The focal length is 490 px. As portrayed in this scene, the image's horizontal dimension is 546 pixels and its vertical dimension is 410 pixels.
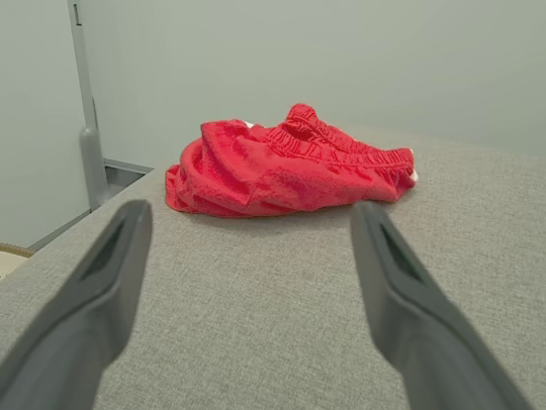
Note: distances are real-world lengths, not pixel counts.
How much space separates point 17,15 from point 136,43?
0.342m

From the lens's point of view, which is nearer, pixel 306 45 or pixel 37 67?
pixel 37 67

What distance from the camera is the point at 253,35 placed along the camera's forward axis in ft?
3.056

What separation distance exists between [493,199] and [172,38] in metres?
0.774

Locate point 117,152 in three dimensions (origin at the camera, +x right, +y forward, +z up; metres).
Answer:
(-0.394, 1.190, 0.135)

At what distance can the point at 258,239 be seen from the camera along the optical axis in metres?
0.373

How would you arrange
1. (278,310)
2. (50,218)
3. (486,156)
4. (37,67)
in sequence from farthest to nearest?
(50,218), (37,67), (486,156), (278,310)

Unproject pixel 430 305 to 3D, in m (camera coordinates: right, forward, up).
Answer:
(0.025, 0.080, -0.016)

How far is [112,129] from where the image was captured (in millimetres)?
1165

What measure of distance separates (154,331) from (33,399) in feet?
0.801

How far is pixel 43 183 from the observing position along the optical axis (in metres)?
0.840

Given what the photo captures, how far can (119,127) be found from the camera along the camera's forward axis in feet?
3.781

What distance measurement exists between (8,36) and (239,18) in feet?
1.387

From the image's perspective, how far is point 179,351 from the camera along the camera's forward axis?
0.940 feet

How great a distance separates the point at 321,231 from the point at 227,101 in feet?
2.270

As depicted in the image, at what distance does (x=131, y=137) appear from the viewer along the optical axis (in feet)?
3.791

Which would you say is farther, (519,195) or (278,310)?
(519,195)

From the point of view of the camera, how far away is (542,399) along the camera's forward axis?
0.263 meters

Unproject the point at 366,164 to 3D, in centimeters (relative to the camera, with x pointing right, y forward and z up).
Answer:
(7.6, 40.1, 3.3)

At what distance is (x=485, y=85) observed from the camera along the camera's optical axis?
2.723 ft

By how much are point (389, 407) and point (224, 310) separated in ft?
0.369

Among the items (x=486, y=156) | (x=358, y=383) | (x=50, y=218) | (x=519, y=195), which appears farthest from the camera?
(x=50, y=218)
